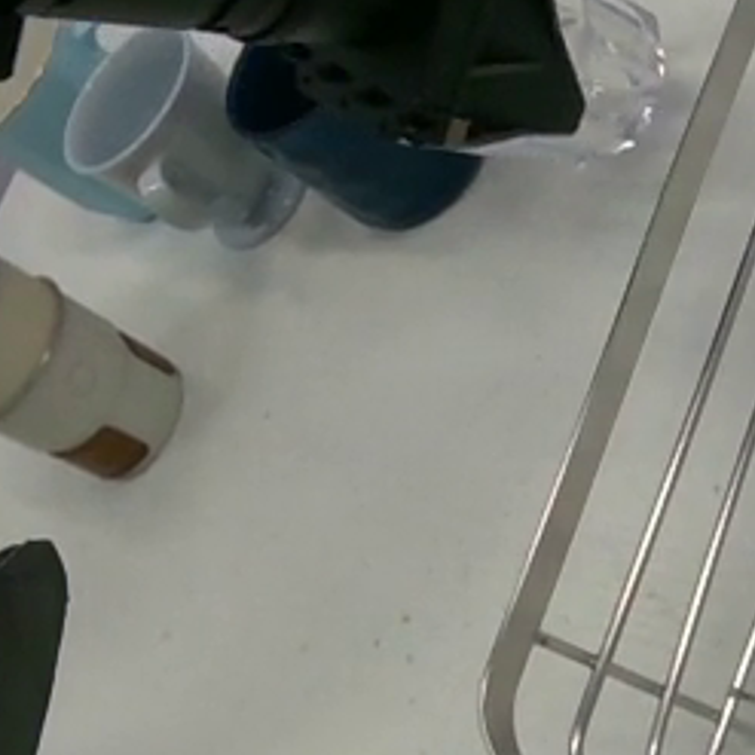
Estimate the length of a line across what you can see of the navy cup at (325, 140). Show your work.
True size: about 11.0 cm
Edge pixels: (228, 89), (450, 206)
Apparent size = sqrt((450 - 228)^2 + (206 - 89)^2) = 251 px
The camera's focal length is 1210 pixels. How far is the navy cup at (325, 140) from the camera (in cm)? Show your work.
Distance from the camera = focal length * true size / apparent size = 1210 * 11.0 / 251 = 53.0 cm
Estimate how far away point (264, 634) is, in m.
0.496
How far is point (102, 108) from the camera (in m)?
0.593
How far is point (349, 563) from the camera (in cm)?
48.2
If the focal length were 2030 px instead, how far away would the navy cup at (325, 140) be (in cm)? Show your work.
Distance from the camera = focal length * true size / apparent size = 2030 * 11.0 / 251 = 89.0 cm
